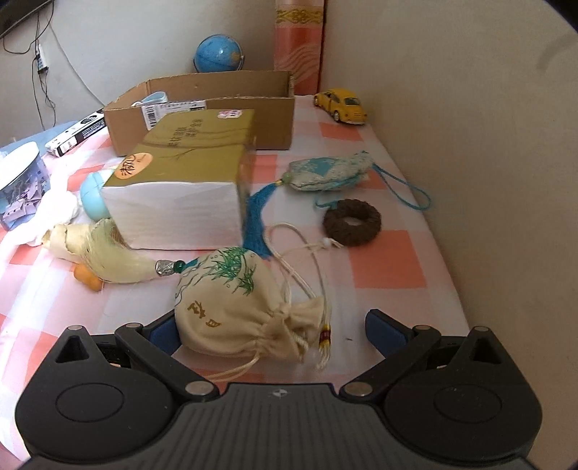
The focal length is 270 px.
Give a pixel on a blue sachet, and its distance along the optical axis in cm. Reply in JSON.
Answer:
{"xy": [324, 173], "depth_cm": 22.0}

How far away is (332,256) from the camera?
0.188 metres

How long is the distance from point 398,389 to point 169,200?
0.153 metres

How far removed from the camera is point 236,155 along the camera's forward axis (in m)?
0.168

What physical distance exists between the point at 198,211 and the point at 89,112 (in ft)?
5.190

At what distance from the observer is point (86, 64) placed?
887 millimetres

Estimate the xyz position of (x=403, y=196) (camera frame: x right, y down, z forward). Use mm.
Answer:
(122, -51, 243)

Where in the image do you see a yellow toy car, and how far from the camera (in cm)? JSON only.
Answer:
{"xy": [341, 105], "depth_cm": 35.0}

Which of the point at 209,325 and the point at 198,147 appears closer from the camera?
the point at 209,325

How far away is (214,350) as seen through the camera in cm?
10.9

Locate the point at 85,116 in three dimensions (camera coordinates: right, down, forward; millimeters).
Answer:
(-1121, -755, 1113)

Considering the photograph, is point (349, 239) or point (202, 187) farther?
point (349, 239)

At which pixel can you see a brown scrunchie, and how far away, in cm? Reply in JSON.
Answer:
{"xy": [352, 222], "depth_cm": 20.6}

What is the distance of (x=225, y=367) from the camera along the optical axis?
0.133 metres

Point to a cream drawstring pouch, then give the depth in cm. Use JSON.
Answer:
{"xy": [234, 303], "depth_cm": 11.6}

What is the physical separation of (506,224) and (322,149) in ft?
0.717

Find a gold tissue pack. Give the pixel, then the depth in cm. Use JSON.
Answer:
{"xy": [180, 180], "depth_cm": 14.8}

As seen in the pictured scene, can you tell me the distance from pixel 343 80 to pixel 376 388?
611mm

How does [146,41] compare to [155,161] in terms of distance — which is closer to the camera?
[155,161]

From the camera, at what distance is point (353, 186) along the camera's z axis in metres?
0.246

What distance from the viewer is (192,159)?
0.162 meters

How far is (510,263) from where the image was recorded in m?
0.123
